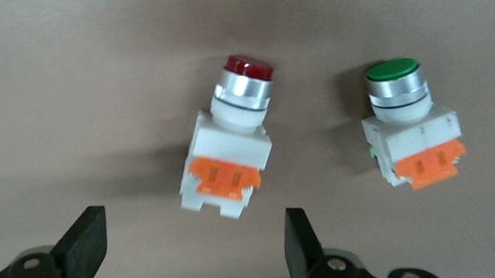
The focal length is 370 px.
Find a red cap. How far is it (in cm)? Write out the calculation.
Pixel: (240, 64)
Edges: (228, 60), (272, 75)
Size in pixels = √((272 - 228)² + (75 - 60)²) = 46 px
Real size ≈ 2.4 cm
Distance = focal length × real size / size in pixels = 370 × 2.4 / 46 = 19.3 cm
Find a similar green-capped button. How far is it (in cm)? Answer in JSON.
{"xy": [395, 69], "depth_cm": 18.7}
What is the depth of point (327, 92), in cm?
20.5
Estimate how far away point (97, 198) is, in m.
0.214
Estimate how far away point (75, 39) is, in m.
0.191
